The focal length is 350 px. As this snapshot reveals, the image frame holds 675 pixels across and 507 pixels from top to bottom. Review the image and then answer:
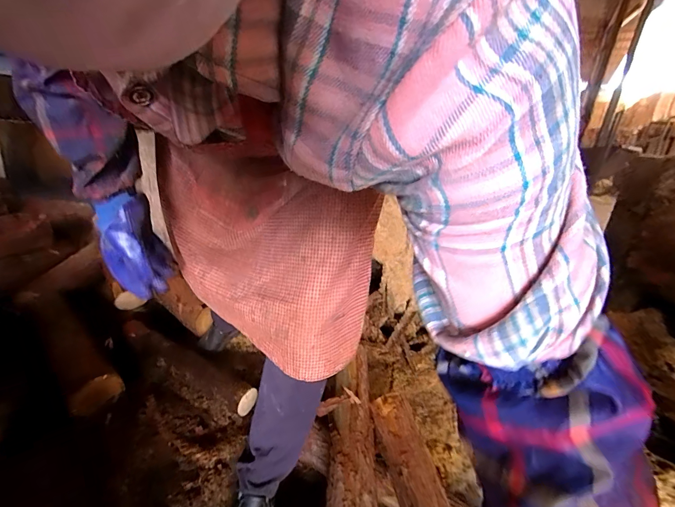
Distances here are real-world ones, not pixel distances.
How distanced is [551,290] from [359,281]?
0.426m

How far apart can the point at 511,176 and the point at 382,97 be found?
6.4 centimetres

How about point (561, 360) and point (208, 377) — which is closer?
point (561, 360)

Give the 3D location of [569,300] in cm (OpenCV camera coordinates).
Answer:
(11.3, 2.3, 17.0)

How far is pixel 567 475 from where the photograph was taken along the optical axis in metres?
0.202

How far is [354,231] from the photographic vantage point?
49.5 cm

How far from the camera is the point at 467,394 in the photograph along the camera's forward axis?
0.769 ft

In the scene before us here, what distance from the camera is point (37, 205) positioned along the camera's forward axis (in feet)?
3.586

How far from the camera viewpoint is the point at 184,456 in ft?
2.612

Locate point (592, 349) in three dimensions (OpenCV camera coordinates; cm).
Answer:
(13.6, 5.1, 18.6)

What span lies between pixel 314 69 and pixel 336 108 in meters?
0.017

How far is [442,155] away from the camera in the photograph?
0.138 metres

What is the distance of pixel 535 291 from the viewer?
0.167 metres

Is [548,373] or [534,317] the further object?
[548,373]

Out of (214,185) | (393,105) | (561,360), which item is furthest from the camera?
(214,185)

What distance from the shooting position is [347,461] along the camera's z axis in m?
0.637

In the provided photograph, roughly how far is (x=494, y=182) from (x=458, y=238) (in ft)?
0.118

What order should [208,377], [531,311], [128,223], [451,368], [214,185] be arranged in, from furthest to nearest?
1. [208,377]
2. [214,185]
3. [128,223]
4. [451,368]
5. [531,311]

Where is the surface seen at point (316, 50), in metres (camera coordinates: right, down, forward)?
(-0.009, -0.083, 0.142)

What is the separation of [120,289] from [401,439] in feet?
3.786

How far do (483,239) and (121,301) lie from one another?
1454 millimetres

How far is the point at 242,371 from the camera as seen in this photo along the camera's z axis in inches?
42.19

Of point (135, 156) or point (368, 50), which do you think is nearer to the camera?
point (368, 50)
